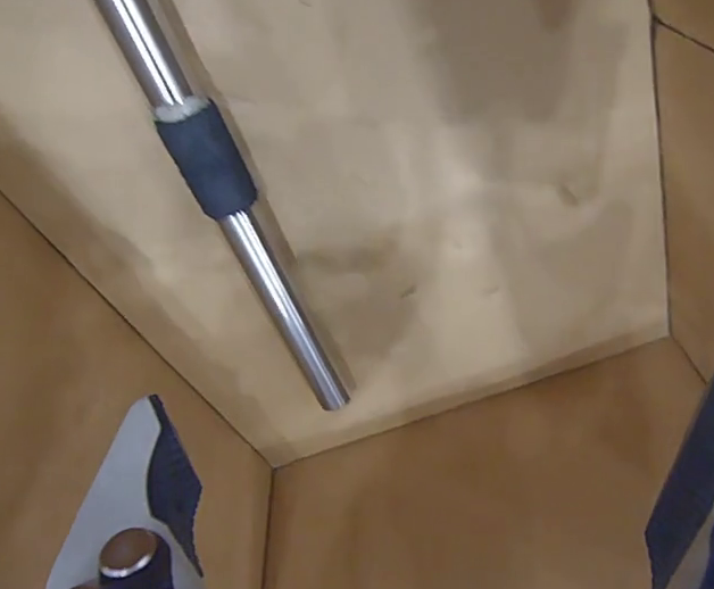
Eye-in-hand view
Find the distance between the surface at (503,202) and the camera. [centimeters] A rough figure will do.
Around 21 cm.
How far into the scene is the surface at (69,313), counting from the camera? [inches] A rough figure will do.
Close to 9 in.
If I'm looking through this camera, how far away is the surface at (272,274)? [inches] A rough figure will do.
I'd estimate 9 in.
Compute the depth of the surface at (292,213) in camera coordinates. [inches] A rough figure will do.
The depth is 8 in.
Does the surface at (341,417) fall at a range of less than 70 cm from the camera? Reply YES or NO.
YES
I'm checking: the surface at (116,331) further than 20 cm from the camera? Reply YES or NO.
YES
